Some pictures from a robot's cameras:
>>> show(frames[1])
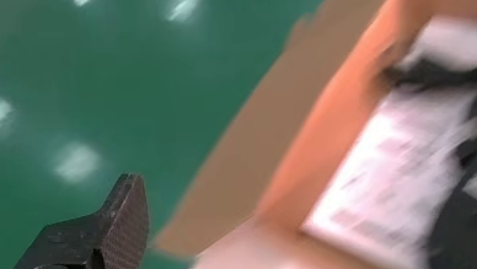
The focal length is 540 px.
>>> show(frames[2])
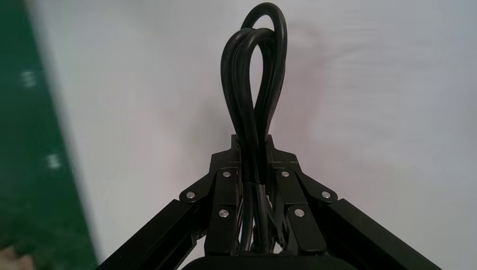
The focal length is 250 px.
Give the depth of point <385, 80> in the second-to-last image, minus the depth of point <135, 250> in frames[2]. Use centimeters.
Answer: 34.0
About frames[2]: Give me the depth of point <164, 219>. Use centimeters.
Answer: 9.3
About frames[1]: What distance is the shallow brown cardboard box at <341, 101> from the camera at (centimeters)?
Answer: 40.0
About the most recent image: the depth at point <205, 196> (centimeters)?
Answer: 10.7
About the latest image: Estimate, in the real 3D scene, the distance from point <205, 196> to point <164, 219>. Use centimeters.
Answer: 2.1
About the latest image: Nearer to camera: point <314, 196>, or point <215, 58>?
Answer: point <314, 196>
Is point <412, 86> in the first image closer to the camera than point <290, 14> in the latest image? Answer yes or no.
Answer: No.
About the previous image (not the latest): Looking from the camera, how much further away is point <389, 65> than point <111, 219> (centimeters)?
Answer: 28.6
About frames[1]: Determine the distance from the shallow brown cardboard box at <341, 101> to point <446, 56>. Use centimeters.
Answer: 9.0
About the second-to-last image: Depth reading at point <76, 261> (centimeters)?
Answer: 11.6
